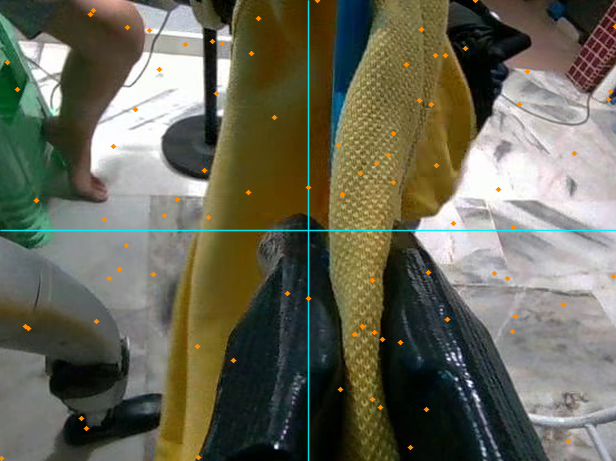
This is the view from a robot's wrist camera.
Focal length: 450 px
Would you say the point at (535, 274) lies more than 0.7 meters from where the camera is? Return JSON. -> {"result": true}
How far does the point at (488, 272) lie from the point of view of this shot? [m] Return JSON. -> {"result_m": 1.19}
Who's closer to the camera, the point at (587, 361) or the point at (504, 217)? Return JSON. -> {"result": "point at (587, 361)"}
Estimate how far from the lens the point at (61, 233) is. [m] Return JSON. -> {"result_m": 1.10}
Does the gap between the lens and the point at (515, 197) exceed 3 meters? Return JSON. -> {"result": false}
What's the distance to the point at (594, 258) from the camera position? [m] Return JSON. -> {"result_m": 1.28}
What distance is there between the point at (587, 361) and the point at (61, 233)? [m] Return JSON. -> {"result_m": 1.30}
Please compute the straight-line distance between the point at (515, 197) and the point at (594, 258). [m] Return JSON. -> {"result_m": 0.28}
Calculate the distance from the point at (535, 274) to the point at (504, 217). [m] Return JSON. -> {"result_m": 0.20}
